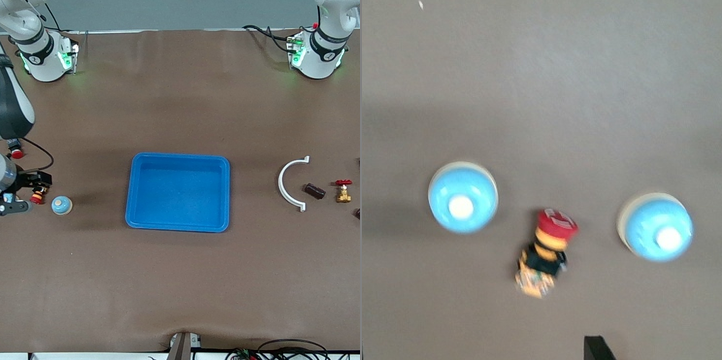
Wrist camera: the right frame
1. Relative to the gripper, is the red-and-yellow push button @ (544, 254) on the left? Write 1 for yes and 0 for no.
0
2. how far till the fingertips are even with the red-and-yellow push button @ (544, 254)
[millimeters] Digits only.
183
